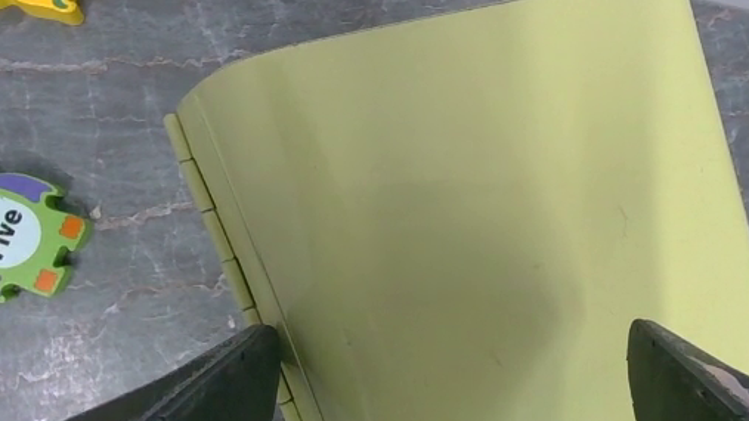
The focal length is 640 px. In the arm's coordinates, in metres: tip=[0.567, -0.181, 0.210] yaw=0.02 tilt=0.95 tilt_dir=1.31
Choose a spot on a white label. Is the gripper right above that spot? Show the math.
White label: pixel (3, 238)
Going straight down, the gripper lands at: (450, 335)
Error right in the picture ≈ -0.133 m
Error up in the picture ≈ 0.029 m
Picture right, in the arm's axes = (cos(yaw), sin(yaw)) = (cos(0.02), sin(0.02)) = (1.000, 0.020)
Picture up, in the arm's axes = (-sin(yaw), cos(yaw)) = (-0.020, 1.000)
Move = error right * picture right + error up * picture up = -0.133 * (1.000, 0.020) + 0.029 * (-0.020, 1.000) = (-0.134, 0.026) m
New position = tip + move = (0.567, -0.181) + (-0.134, 0.026) = (0.433, -0.155) m
Distance to move = sqrt((-0.134)^2 + 0.026^2) = 0.136 m
Lined up (within 0.02 m)? 0.136 >= 0.02, so no
